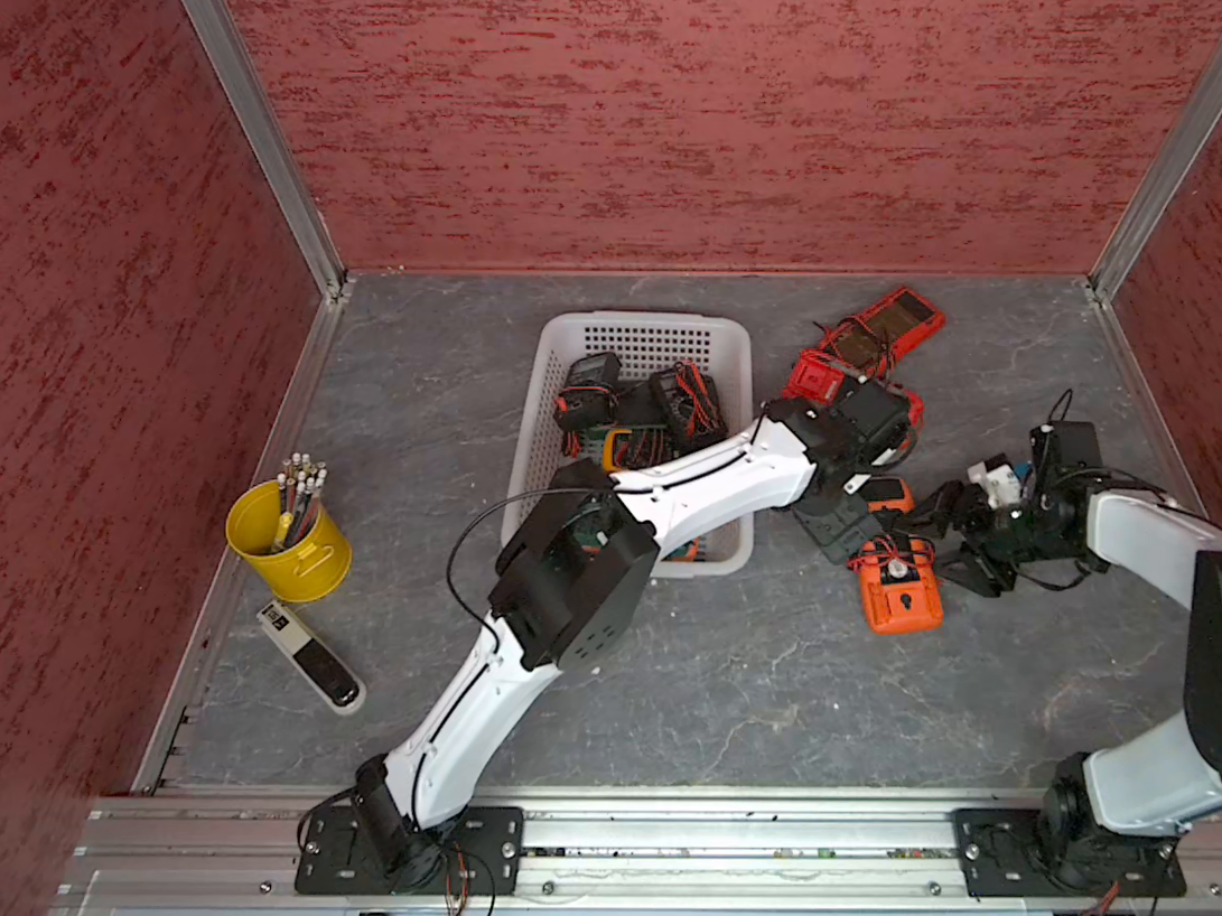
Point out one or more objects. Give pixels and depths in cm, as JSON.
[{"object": "dark red flat multimeter", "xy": [886, 329], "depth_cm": 112.8}, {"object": "metal probes in cup", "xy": [301, 478], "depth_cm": 80.9}, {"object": "yellow cup", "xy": [310, 569], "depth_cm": 85.8}, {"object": "white black remote tester", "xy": [297, 644], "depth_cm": 83.1}]
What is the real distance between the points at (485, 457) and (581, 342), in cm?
19.2
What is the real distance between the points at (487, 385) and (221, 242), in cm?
36.4
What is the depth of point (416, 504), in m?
0.988
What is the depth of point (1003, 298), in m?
1.216
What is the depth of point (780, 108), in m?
1.042
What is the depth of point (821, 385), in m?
1.038
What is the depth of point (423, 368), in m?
1.133
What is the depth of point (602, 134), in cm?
107.3
